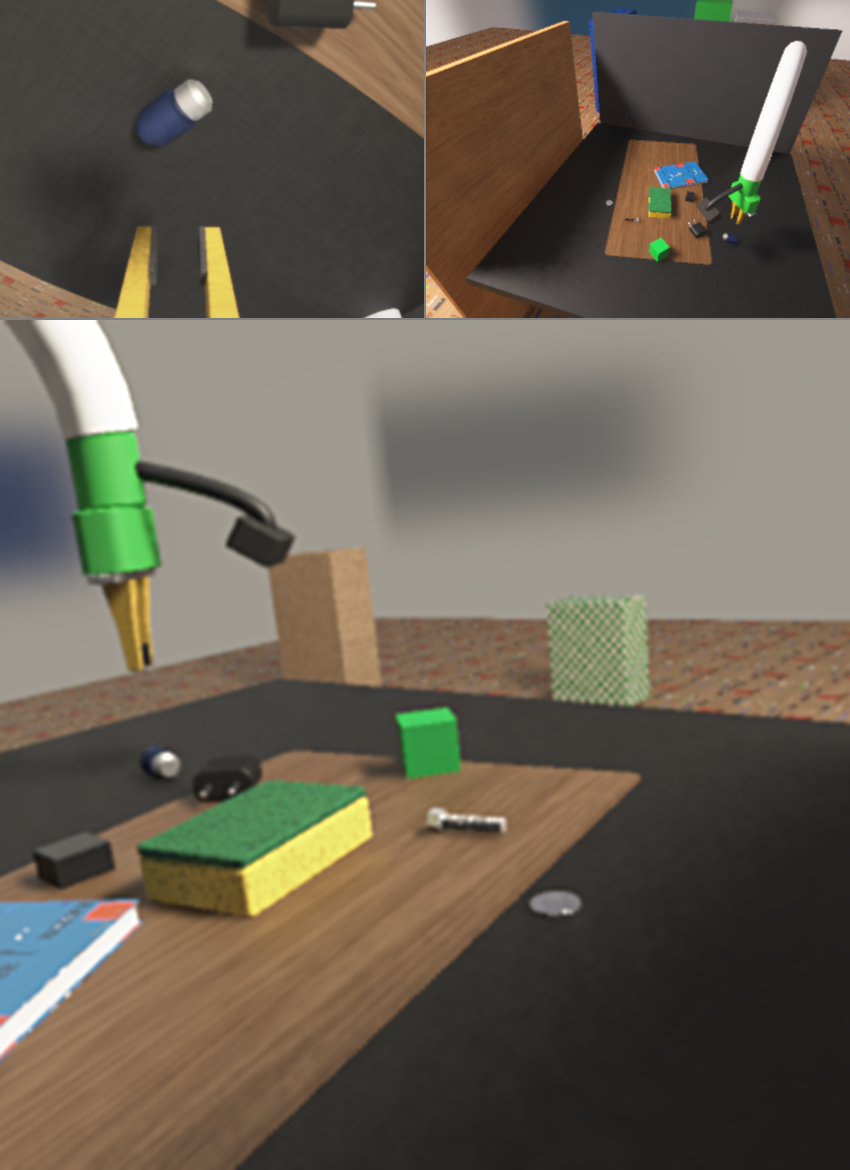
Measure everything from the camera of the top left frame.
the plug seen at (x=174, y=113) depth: 16 cm
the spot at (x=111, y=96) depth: 17 cm
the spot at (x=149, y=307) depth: 34 cm
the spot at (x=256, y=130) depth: 20 cm
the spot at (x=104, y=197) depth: 23 cm
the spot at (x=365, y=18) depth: 16 cm
